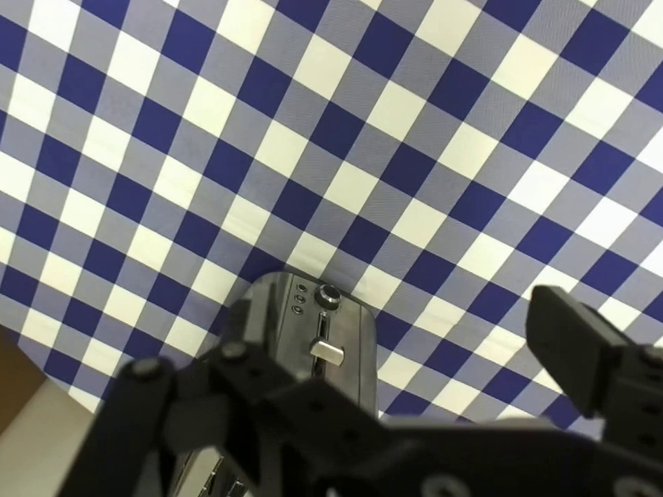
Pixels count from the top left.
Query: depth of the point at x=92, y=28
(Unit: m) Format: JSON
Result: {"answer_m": 0.464}
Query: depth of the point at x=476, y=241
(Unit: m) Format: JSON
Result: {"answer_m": 0.538}
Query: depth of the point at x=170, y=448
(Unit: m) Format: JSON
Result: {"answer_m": 0.108}
